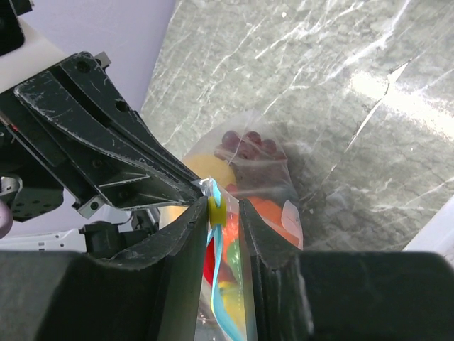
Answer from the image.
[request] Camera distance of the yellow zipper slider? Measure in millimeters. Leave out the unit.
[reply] 160
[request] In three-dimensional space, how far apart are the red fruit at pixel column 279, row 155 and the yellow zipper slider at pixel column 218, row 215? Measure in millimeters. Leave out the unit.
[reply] 192
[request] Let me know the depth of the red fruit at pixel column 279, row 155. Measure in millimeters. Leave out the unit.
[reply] 335
